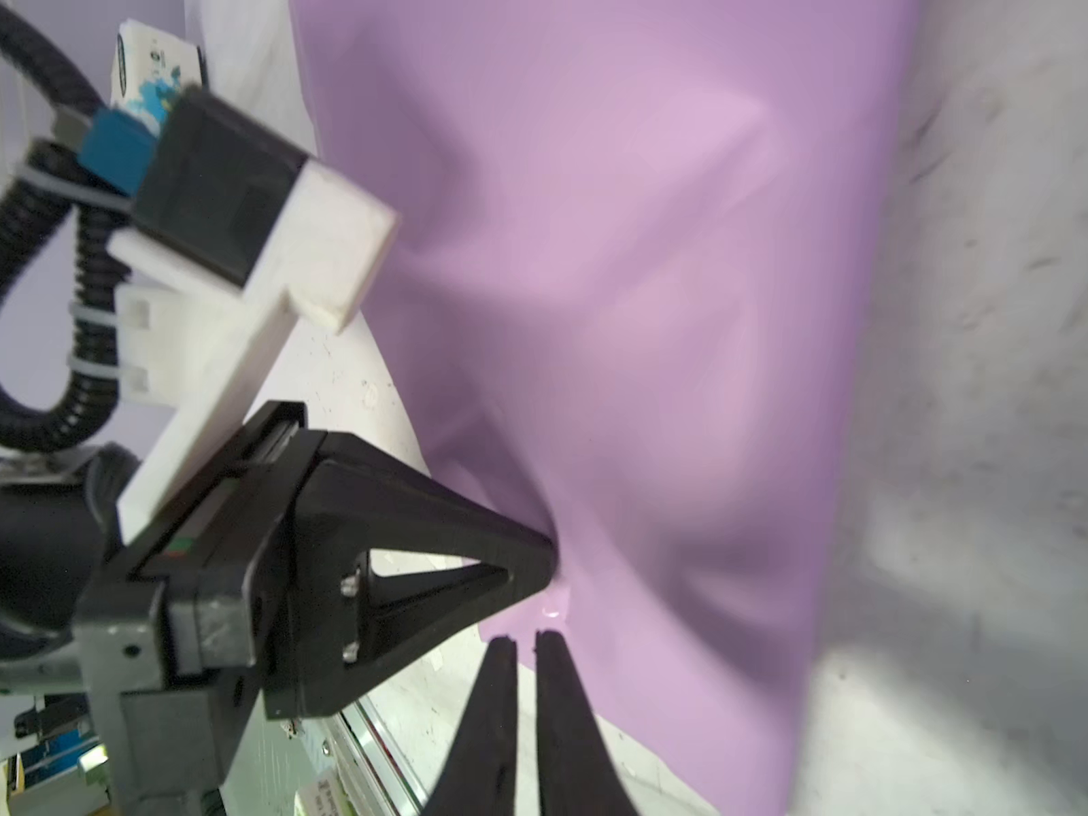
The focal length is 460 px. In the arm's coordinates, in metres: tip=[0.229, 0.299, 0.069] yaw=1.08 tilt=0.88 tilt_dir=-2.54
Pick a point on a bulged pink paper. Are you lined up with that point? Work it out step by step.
Bulged pink paper: at (625, 162)
Spot straight below the gripper: (643, 576)
Error right in the picture ≈ 0.007 m, after correcting for the viewing angle (in raw pixels, the point is left of the landing spot)
Error up in the picture ≈ 0.095 m
Picture right, in the arm's axes = (cos(yaw), sin(yaw)) = (cos(1.08), sin(1.08)) = (0.471, 0.882)
Picture up, in the arm's axes = (-sin(yaw), cos(yaw)) = (-0.882, 0.471)
Move = error right * picture right + error up * picture up = 0.007 * (0.471, 0.882) + 0.095 * (-0.882, 0.471) = (-0.080, 0.051) m
Goal = tip + move = (0.229, 0.299) + (-0.080, 0.051) = (0.149, 0.350) m
Length of the move = sqrt((-0.080)^2 + 0.051^2) = 0.095 m
Lined up (within 0.02 m)? 0.095 >= 0.02, so no
